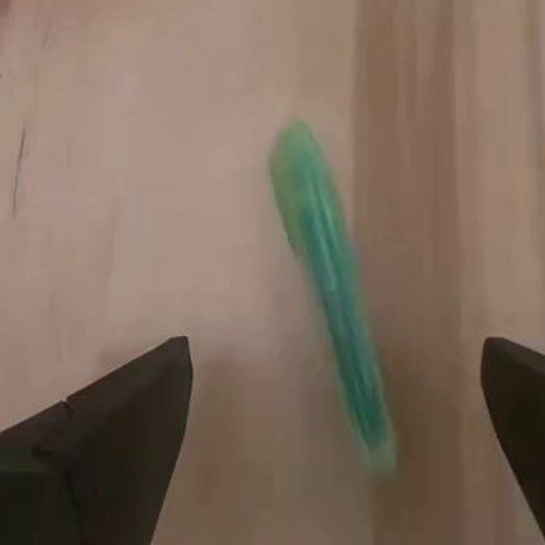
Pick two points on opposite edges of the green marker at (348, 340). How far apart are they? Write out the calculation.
True size ≈ 9.6 cm
Endpoints: (285, 126), (388, 473)
Size in pixels = √((388 - 285)² + (473 - 126)²) = 362 px
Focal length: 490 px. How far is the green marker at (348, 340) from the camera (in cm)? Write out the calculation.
Distance = focal length · true size / size in pixels = 490 · 9.6 / 362 = 13.0 cm
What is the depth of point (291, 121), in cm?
14.0
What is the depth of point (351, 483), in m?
0.118
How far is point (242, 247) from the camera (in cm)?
13.3
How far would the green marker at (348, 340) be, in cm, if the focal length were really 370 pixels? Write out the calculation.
Distance = focal length · true size / size in pixels = 370 · 9.6 / 362 = 9.8 cm
